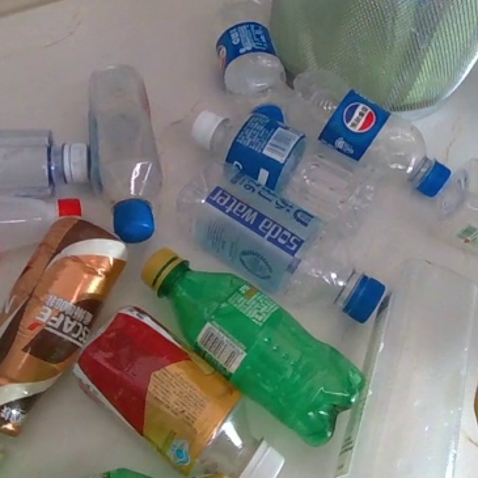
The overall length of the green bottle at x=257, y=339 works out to 6.1 in.
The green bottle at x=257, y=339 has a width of 2.2 in.
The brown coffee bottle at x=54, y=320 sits 12.3 in from the camera.
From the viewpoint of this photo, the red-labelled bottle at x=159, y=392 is 11.4 in away.
